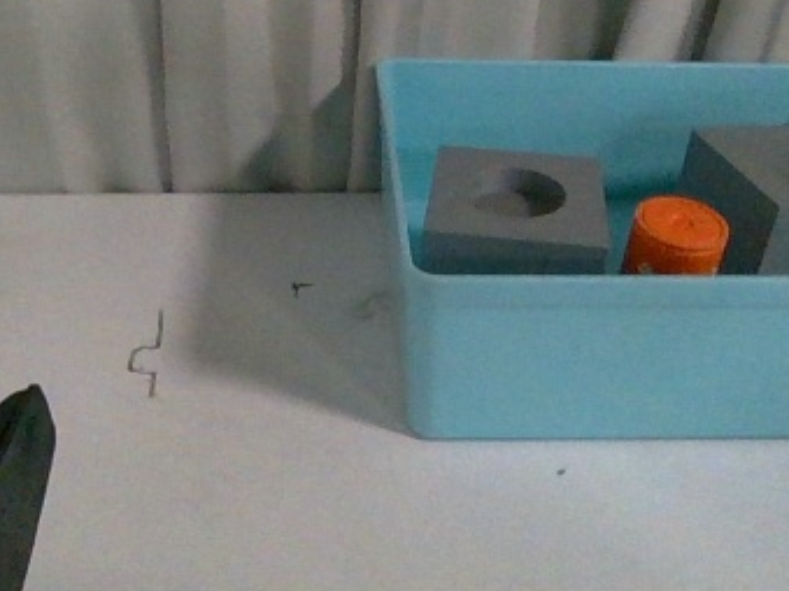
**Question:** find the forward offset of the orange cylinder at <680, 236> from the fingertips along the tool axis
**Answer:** 0.306 meters.

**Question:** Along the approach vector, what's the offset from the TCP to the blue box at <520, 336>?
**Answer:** 0.243 meters forward.

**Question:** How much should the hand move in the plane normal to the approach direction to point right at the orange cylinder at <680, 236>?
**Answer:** It's 0.165 meters to the right and 0.170 meters down in the gripper's frame.

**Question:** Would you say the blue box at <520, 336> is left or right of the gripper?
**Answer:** Right for the blue box at <520, 336>.

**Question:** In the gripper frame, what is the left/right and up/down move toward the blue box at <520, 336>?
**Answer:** The alignment correction needed for the blue box at <520, 336> in the end effector's frame is 0.076 meters to the right and 0.182 meters down.

